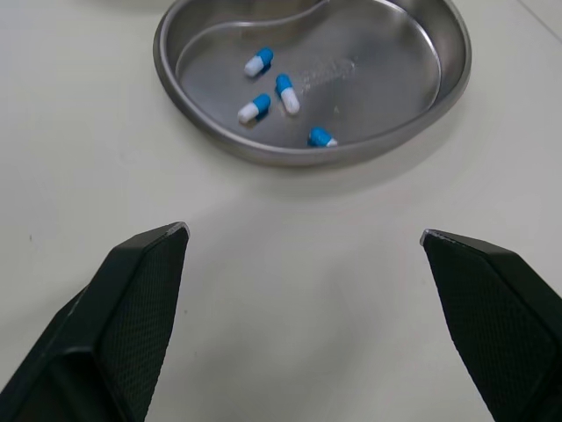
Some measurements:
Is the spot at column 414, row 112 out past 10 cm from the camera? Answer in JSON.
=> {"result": true}
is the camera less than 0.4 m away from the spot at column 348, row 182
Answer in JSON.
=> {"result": true}
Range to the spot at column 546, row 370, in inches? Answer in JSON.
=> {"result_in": 2.2}
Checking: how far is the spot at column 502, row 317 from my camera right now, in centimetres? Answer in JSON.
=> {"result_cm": 6.7}
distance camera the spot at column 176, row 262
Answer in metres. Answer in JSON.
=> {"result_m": 0.092}
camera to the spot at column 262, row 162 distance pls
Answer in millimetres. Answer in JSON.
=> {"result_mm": 167}
